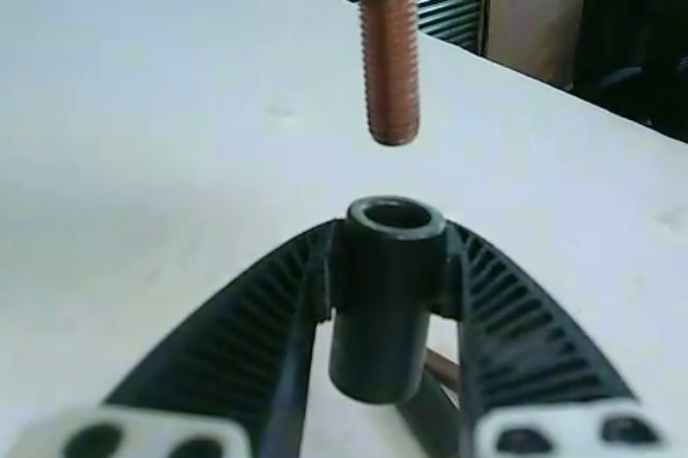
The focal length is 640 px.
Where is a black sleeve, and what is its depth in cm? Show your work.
Pixel: (386, 293)
Edge pixels: (353, 397), (408, 200)
Span in pixels = sqrt((408 - 353)**2 + (397 - 200)**2) = 205 px
Real span ~ 4.2 cm
Depth = focal length * real span / span in pixels = 640 * 4.2 / 205 = 13.1 cm
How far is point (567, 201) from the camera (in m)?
0.40
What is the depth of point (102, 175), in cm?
34.9
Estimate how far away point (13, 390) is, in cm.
23.3
